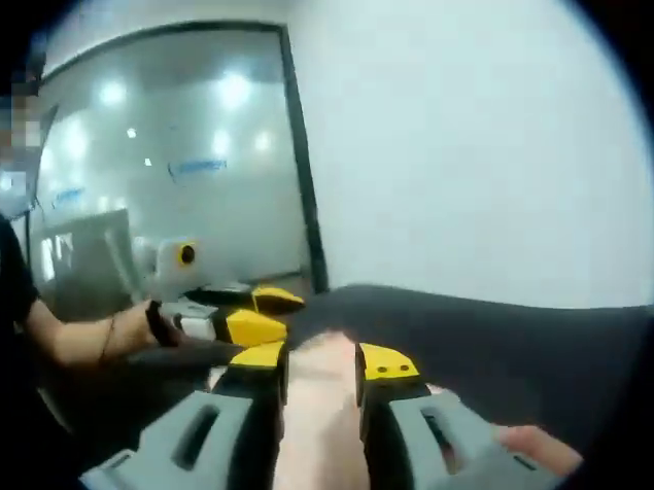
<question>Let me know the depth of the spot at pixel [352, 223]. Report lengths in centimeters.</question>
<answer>It's 70.9 cm away.</answer>
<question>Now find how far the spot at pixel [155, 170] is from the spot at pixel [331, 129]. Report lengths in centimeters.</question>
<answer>Approximately 68.5 cm.</answer>
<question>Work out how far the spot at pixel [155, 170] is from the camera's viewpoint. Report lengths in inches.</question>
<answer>The spot at pixel [155, 170] sits about 23.2 in away.</answer>
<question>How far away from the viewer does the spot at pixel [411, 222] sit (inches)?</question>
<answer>The camera is 20.0 in from the spot at pixel [411, 222].</answer>
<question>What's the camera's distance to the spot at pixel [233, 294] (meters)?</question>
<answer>It's 0.216 m away.</answer>
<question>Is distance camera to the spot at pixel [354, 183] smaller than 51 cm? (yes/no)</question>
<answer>no</answer>
